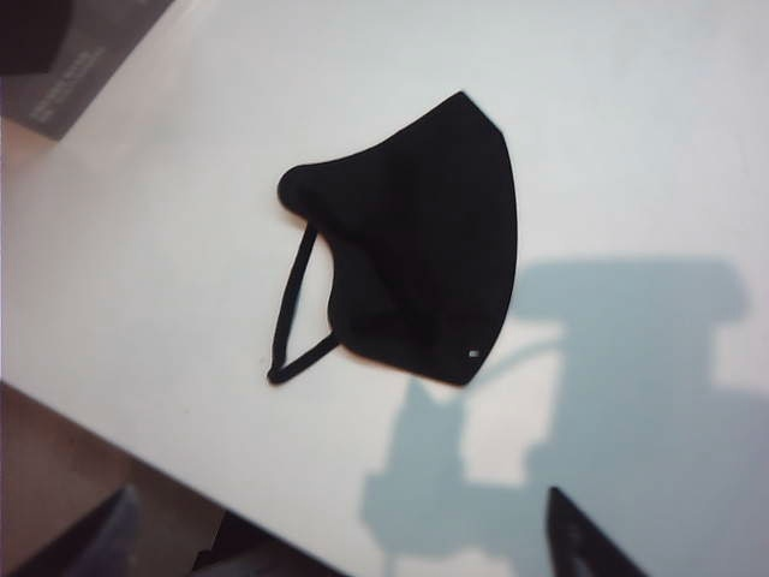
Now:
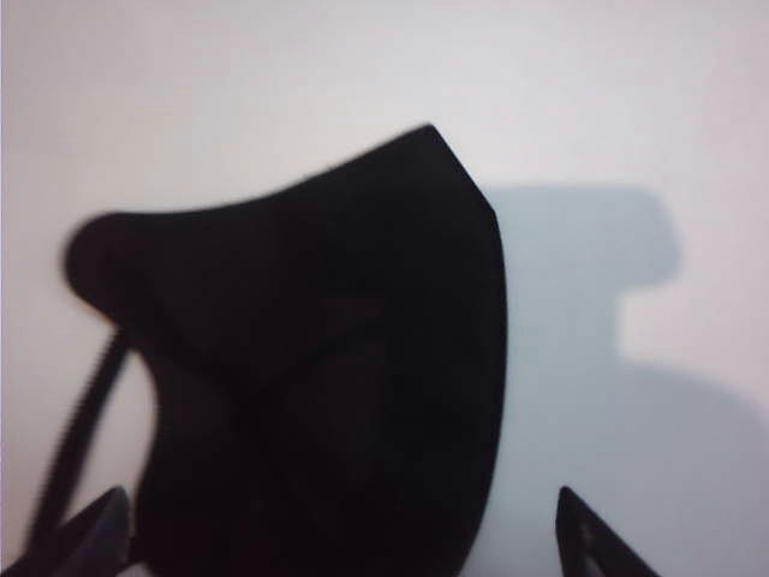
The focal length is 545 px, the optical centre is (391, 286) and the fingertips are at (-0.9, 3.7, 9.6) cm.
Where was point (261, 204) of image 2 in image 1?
[374, 149]
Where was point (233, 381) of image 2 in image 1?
[373, 240]
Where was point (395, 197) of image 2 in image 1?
[446, 134]
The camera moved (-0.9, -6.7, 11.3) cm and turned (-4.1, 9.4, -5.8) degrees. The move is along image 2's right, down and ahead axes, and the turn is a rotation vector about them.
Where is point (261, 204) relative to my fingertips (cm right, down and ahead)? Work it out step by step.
Same point in image 1: (374, 149)
Lens distortion: small
With the camera's turn undone = (374, 149) rotated by (4.1, -9.4, 5.8) degrees = (299, 98)
Shift in y = 98 - 204 = -106 px
Pixels from centre = 98 - 286 = -188 px
Depth = (focal length × move down - pixels from centre × move ahead) / shift = (545 × (-6.7) - (-188) × 11.3) / (-106) = (-3651.5 - (-2124.4)) / (-106) = -1527.1 / (-106) = 14.4 cm
Right of the camera = (x - centre x) × depth / focal length = (261 - 391) × 14.4 / 545 = -3.4 cm
Down from the camera = (y - centre y) × depth / focal length = (204 - 286) × 14.4 / 545 = -2.2 cm
Offset = (right, down, depth) - fingertips = (-3.4, -2.2, 14.4) - (-0.9, 3.7, 9.6) = (-2.5, -5.9, 4.8) cm
Would closing now pinch that exact spot? no
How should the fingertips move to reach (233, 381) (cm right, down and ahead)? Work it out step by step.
Same point in image 1: (373, 240)
Lens distortion: small
With the camera's turn undone = (373, 240) rotated by (4.1, -9.4, 5.8) degrees = (289, 193)
Shift in y = 193 - 381 = -188 px
Pixels from centre = 193 - 286 = -93 px
Depth = (focal length × move down - pixels from centre × move ahead) / shift = (545 × (-6.7) - (-93) × 11.3) / (-188) = (-3651.5 - (-1050.9)) / (-188) = -2600.6 / (-188) = 13.8 cm
Right of the camera = (x - centre x) × depth / focal length = (233 - 391) × 13.8 / 545 = -4.0 cm
Down from the camera = (y - centre y) × depth / focal length = (381 - 286) × 13.8 / 545 = 2.4 cm
Offset = (right, down, depth) - fingertips = (-4.0, 2.4, 13.8) - (-0.9, 3.7, 9.6) = (-3.1, -1.3, 4.2) cm
Would closing now pinch that exact spot? no
